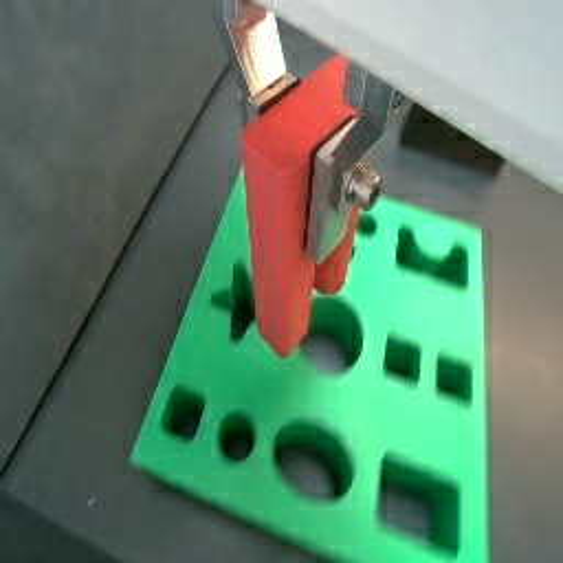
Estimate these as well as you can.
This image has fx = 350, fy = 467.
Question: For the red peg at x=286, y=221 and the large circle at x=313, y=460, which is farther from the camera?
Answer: the large circle

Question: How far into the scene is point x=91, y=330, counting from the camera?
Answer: ~12.5 inches

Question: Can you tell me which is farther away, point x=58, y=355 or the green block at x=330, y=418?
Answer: point x=58, y=355

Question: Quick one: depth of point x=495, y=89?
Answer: ~2.5 inches

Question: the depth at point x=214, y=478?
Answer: ~8.8 inches

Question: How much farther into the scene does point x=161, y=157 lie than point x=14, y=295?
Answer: ~4.7 inches

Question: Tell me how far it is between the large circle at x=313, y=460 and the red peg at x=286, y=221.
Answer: ~7.8 inches

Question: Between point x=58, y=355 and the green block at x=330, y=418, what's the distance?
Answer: ~9.3 inches

